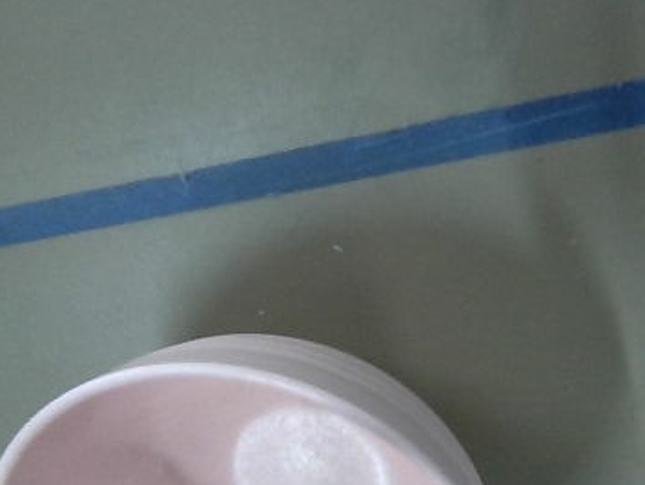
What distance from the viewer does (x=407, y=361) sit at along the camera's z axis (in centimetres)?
21.3

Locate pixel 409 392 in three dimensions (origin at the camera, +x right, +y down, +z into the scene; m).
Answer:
(0.021, 0.037, 0.207)

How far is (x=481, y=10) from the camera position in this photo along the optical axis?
181 mm

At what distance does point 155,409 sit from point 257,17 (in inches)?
3.96

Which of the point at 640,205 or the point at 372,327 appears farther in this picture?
the point at 372,327

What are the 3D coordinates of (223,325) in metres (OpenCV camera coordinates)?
(-0.026, 0.022, 0.224)

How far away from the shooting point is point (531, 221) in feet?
0.632

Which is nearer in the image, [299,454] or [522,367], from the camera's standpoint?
[522,367]

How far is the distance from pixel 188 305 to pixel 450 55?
93mm

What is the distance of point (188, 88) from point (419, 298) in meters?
0.074

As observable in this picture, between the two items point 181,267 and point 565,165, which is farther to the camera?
point 181,267

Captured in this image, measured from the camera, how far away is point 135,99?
21.0cm

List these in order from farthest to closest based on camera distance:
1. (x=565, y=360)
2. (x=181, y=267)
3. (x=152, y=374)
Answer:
(x=181, y=267) → (x=565, y=360) → (x=152, y=374)

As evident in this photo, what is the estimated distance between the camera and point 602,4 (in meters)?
0.174

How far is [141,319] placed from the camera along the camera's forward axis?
230 mm

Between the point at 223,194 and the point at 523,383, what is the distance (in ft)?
0.288

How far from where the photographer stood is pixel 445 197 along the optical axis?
0.644 ft

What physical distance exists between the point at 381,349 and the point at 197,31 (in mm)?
87

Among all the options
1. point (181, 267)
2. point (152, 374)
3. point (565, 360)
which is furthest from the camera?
point (181, 267)

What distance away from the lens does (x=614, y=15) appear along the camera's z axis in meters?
0.174

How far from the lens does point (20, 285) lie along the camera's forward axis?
23.6 centimetres

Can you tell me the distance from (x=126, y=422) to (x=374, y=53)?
0.357 ft

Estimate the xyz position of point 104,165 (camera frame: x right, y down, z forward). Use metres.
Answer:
(-0.053, -0.019, 0.218)
